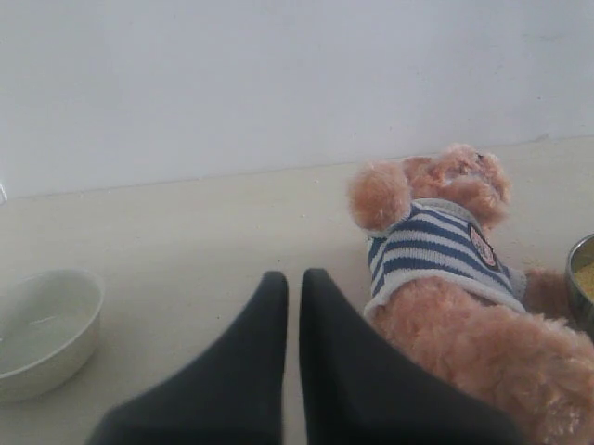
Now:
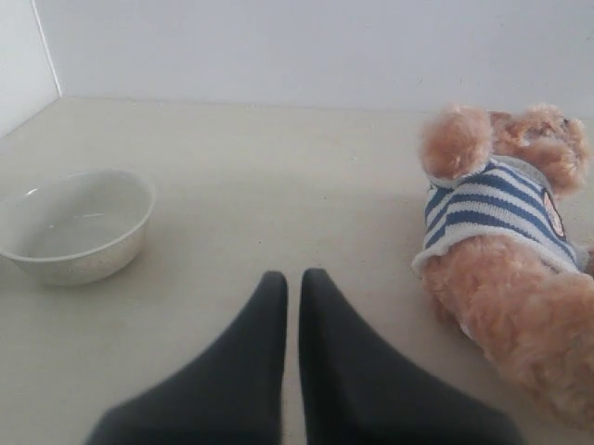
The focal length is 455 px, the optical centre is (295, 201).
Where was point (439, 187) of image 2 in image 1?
[374, 238]
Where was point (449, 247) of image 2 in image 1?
[390, 296]
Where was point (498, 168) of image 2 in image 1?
[423, 212]
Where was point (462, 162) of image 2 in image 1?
[386, 213]
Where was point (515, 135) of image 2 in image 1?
[437, 177]
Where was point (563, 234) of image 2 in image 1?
[495, 263]
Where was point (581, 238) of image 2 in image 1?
[522, 261]
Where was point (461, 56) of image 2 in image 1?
[386, 106]
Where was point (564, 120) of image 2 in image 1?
[479, 156]
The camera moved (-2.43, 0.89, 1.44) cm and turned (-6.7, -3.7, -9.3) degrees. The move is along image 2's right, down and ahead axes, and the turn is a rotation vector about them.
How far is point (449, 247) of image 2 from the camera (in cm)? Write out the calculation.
Match in image 1: (390, 296)
Lens distortion: small
With the camera's turn undone = (390, 296) rotated by (6.7, 3.7, 9.3) degrees = (407, 259)
Shift in x = 407 − 449 = -42 px
Pixels from centre = 407 − 295 = 112 px
Depth = (focal length × move right − pixels from centre × move ahead) / shift = (455 × (-2.43) − 112 × 1.44) / (-42) = (-1105.65 − 161.28) / (-42) = -1266.93 / (-42) = 30.2 cm
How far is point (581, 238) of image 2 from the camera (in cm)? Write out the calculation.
Match in image 1: (522, 261)
Lens distortion: small
With the camera's turn undone = (522, 261) rotated by (6.7, 3.7, 9.3) degrees = (548, 248)
Shift in x = 548 − 581 = -33 px
Pixels from centre = 548 − 295 = 253 px
Depth = (focal length × move right − pixels from centre × move ahead) / shift = (455 × (-2.43) − 253 × 1.44) / (-33) = (-1105.65 − 364.32) / (-33) = -1469.97 / (-33) = 44.5 cm
